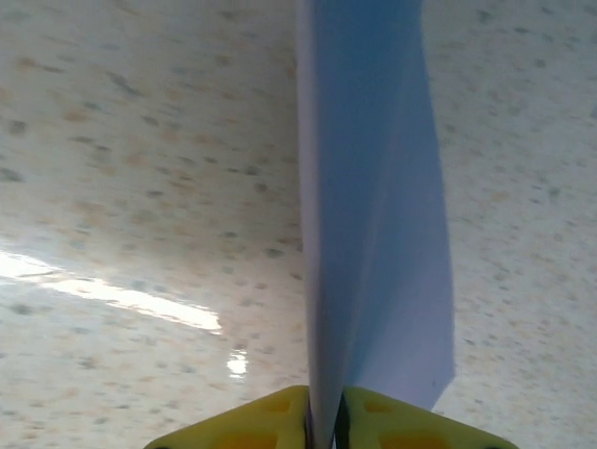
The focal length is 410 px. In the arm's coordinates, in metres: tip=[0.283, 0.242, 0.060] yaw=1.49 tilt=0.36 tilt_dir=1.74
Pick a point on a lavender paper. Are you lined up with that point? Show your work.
Lavender paper: at (371, 208)
Where the gripper would land: (275, 308)
Error right in the image ~ 0.034 m
Error up in the image ~ 0.031 m
Image right, in the arm's axes = (cos(yaw), sin(yaw)) = (cos(1.49), sin(1.49)) = (0.081, 0.997)
Image up, in the arm's axes = (-sin(yaw), cos(yaw)) = (-0.997, 0.081)
Move = error right * image right + error up * image up = 0.034 * (0.081, 0.997) + 0.031 * (-0.997, 0.081) = (-0.028, 0.036) m
Target = tip + move = (0.283, 0.242) + (-0.028, 0.036) = (0.255, 0.278) m
Length of the move = sqrt((-0.028)**2 + 0.036**2) = 0.046 m
Lined up (within 0.02 m)? 0.046 >= 0.02, so no
